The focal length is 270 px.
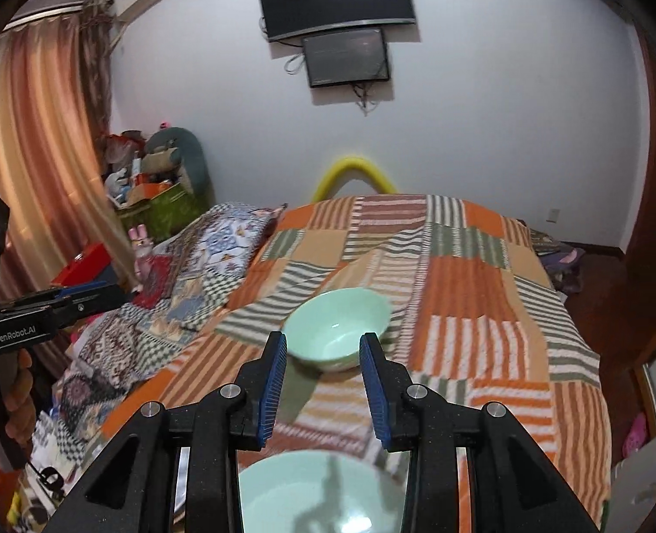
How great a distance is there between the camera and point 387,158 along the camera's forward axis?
131.9 centimetres

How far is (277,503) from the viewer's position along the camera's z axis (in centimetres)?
18.0

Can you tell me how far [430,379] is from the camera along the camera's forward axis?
28.6cm

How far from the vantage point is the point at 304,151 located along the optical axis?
4.540 feet

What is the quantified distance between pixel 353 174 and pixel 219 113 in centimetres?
87.8

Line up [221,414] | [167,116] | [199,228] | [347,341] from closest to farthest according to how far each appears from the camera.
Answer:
[221,414] < [347,341] < [199,228] < [167,116]

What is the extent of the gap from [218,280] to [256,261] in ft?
0.369

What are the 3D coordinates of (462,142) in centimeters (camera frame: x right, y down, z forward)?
(70.4, -65.2, 116.9)

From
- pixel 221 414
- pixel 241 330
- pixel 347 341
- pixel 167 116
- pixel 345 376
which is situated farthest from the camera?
pixel 167 116

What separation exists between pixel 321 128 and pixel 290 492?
1.453m

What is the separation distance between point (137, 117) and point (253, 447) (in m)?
2.187

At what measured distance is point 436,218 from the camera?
2.043 feet

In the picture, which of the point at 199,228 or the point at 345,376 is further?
the point at 199,228

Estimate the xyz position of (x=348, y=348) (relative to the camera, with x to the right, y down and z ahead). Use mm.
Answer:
(29, 113, 360)

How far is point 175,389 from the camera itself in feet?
1.105

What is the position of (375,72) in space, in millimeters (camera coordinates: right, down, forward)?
(228, -905, 998)

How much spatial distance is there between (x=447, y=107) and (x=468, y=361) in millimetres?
1285

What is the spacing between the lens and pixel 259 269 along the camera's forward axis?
0.648 meters

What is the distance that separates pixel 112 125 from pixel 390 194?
2087 mm

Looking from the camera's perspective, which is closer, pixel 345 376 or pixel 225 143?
pixel 345 376

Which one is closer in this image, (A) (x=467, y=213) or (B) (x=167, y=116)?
(A) (x=467, y=213)

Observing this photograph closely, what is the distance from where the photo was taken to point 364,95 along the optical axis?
3.754 feet

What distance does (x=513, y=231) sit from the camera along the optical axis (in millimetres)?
579
